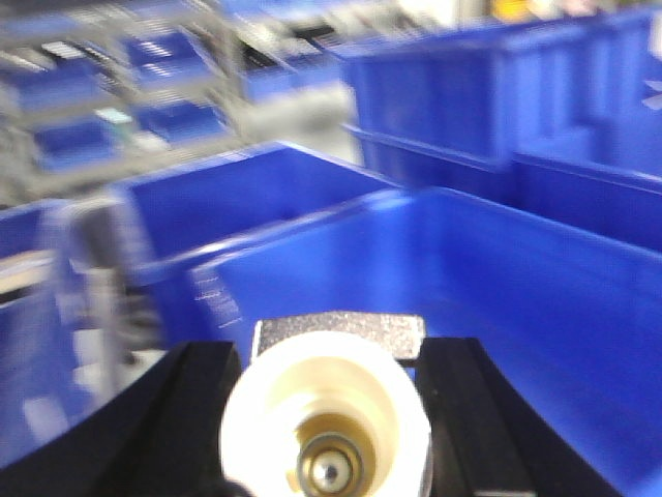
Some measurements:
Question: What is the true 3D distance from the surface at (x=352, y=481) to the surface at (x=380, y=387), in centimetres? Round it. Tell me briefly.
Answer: Straight line: 2 centimetres.

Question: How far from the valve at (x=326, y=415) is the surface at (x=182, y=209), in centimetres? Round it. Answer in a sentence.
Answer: It comes to 86 centimetres.

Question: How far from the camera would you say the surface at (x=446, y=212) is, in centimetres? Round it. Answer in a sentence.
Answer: The surface at (x=446, y=212) sits about 64 centimetres away.

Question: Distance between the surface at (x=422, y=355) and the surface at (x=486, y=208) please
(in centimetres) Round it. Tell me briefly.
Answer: About 51 centimetres apart.

